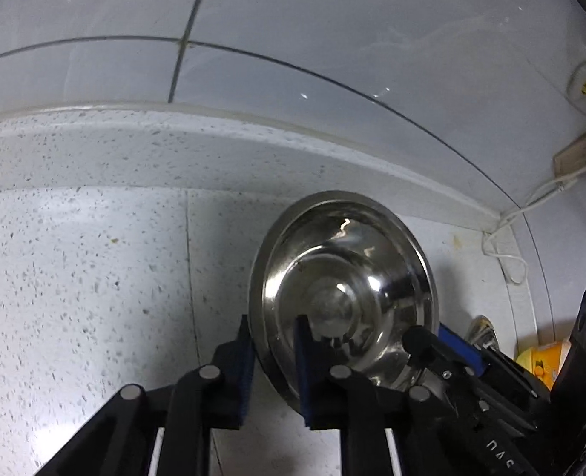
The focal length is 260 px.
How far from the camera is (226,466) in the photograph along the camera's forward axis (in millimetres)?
81

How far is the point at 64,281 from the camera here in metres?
0.08

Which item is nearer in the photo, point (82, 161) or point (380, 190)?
point (82, 161)

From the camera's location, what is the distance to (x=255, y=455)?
8.9 centimetres

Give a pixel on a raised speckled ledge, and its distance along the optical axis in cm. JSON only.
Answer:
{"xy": [109, 149], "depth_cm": 8.6}

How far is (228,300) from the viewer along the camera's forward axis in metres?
0.12

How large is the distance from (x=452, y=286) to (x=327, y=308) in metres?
0.16

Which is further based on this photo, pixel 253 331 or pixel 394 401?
pixel 253 331

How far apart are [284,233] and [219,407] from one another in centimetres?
7.7

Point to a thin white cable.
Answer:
(515, 213)

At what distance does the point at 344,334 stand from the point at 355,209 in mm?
70

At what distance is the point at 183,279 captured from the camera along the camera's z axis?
4.35 inches

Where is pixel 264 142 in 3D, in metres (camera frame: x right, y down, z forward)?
(-0.012, -0.042, 0.111)

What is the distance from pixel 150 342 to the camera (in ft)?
0.30

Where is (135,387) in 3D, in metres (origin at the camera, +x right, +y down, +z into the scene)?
(-0.050, 0.047, 0.062)

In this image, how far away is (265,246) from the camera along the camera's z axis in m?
0.11

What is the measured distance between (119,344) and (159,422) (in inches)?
1.62

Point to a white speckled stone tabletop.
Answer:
[45,265]

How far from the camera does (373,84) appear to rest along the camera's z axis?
0.10 meters

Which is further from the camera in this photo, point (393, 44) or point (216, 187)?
point (216, 187)
